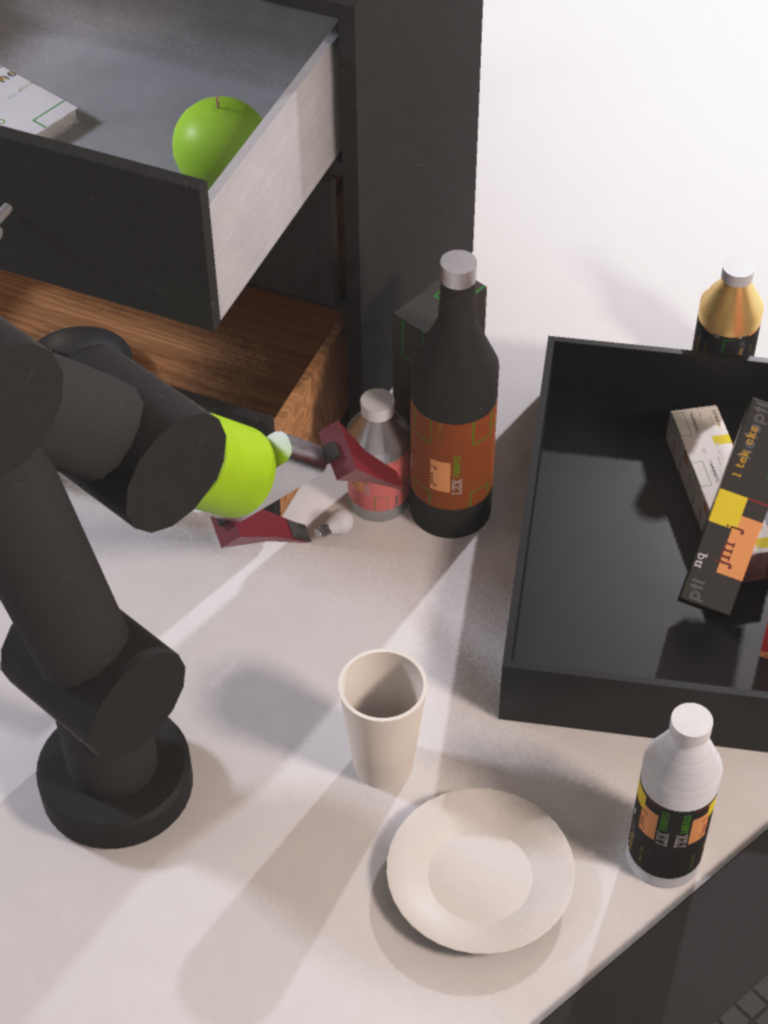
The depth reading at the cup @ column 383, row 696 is 1.48 m.
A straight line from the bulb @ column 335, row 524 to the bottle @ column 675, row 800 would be 0.46 m long.
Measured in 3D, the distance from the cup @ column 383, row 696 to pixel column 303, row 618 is 0.16 m.
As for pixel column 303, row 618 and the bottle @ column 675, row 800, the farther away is pixel column 303, row 618.
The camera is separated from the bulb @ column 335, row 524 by 1.66 m.
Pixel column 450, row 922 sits 1.40 m from the camera.
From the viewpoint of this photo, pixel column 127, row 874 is 1.44 m away.
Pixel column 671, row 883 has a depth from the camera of 1.42 m.
